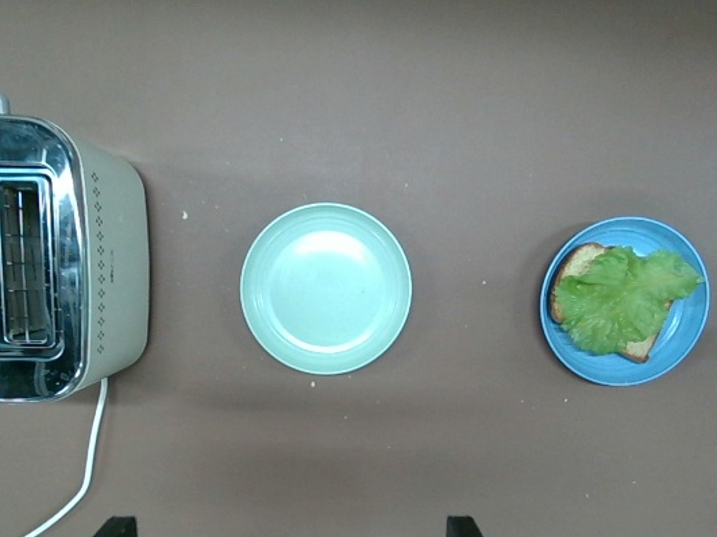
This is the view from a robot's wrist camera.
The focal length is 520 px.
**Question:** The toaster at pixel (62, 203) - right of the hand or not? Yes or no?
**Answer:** no

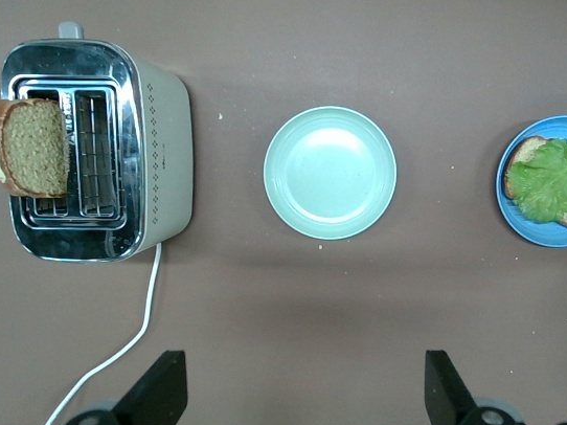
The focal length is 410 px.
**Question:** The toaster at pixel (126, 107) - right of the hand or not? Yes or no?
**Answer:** no

